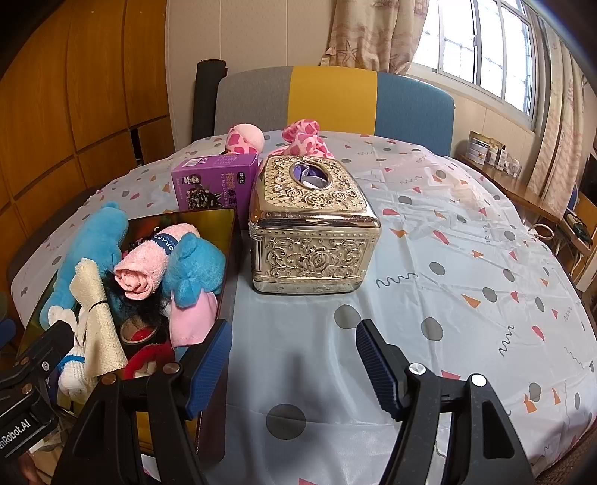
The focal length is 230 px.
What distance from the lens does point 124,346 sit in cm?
14.9

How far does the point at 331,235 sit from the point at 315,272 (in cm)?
4.3

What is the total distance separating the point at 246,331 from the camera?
0.208 metres

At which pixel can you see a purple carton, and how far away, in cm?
[214,183], 28.0 cm

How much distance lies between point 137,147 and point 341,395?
1.442 m

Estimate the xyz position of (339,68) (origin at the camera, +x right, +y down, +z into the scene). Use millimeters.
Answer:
(196, -825, 713)

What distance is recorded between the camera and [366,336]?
0.326 feet

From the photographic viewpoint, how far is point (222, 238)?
307 mm

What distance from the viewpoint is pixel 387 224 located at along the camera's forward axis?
360 millimetres

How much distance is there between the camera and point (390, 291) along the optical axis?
25.2cm

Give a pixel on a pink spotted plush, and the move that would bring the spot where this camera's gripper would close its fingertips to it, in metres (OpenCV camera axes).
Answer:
(302, 140), offset (0.011, -0.207, 0.165)

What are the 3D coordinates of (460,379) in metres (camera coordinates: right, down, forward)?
(0.167, 0.119, 0.161)

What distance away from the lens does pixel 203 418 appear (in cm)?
10.6

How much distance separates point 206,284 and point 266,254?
60 millimetres

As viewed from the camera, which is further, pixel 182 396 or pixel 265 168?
pixel 265 168

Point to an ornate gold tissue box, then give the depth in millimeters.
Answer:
[313,227], 186 millimeters

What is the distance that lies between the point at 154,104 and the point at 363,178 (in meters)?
1.346

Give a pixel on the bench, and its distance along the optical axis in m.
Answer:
(466, 261), 0.297 m

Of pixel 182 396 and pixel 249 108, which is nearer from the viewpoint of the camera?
pixel 182 396

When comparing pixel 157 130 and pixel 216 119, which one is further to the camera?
pixel 157 130

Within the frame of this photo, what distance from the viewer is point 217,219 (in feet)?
0.943
